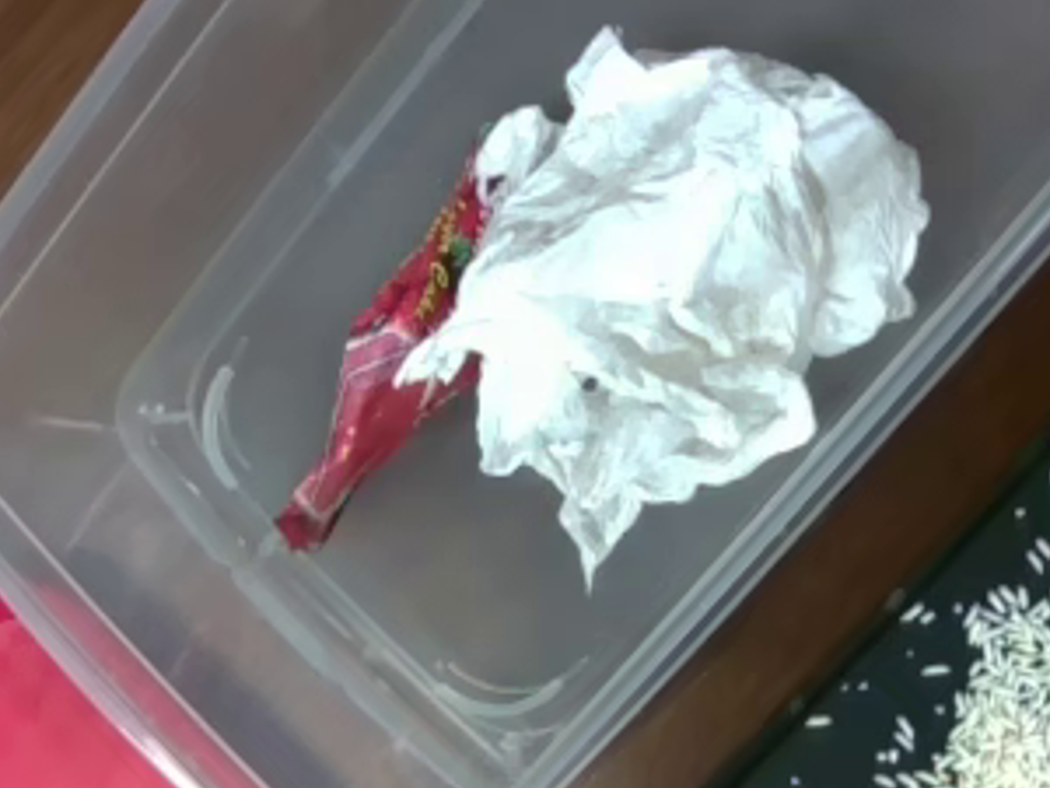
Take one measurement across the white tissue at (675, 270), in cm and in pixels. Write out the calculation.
Physical size ≈ 12.7 cm
Opposite edges: (520, 465), (826, 82)
Size in pixels = sqrt((826 - 520)^2 + (465 - 82)^2) = 490 px
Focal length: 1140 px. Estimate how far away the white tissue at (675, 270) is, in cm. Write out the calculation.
Distance from the camera = focal length * physical size / size in pixels = 1140 * 12.7 / 490 = 29.5 cm
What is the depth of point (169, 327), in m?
0.358
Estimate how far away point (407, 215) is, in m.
0.350
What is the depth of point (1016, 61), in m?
0.308
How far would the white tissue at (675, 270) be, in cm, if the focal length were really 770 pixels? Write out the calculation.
Distance from the camera = focal length * physical size / size in pixels = 770 * 12.7 / 490 = 20.0 cm
